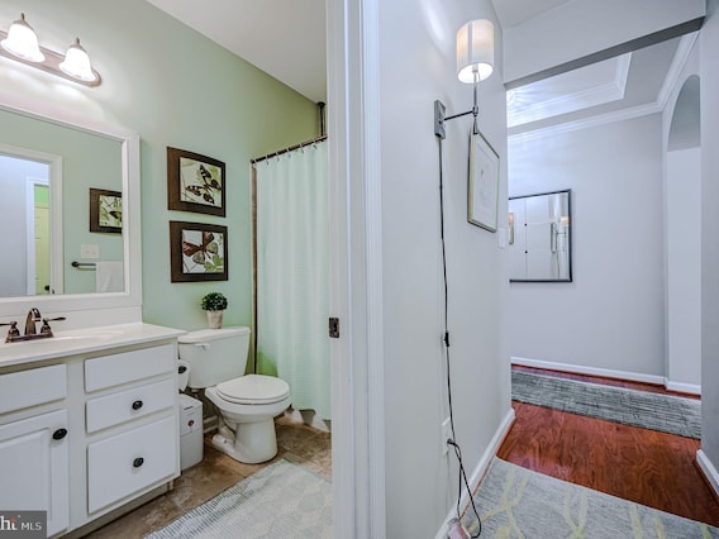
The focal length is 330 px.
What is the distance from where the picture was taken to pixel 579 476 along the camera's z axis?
1.66 meters

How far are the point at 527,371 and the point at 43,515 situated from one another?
3586mm

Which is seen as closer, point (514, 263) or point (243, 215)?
point (243, 215)

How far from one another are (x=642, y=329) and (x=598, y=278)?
0.55m

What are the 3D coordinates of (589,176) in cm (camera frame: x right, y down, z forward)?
(221, -89, 313)

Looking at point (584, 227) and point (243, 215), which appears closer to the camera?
point (243, 215)

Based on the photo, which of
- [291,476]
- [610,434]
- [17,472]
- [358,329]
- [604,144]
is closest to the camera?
[358,329]

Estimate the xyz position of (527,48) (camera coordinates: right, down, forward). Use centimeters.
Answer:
(102, -134, 198)

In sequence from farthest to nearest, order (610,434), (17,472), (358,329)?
1. (610,434)
2. (17,472)
3. (358,329)

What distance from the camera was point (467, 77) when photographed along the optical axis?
119 centimetres

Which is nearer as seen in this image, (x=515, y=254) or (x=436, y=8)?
(x=436, y=8)

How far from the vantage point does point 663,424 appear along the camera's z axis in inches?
85.9

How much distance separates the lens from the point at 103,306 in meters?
1.76

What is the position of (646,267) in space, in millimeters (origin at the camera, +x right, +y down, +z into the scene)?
(2563, -16, 2901)

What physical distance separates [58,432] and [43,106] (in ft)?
4.87

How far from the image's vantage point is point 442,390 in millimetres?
1211

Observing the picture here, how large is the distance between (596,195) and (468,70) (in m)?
2.68

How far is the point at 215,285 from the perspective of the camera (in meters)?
2.28

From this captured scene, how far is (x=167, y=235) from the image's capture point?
2045mm

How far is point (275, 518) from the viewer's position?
1430 millimetres

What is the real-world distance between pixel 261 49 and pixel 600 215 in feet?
10.6

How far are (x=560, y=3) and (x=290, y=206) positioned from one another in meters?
1.95

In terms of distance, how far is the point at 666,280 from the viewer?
2739 millimetres
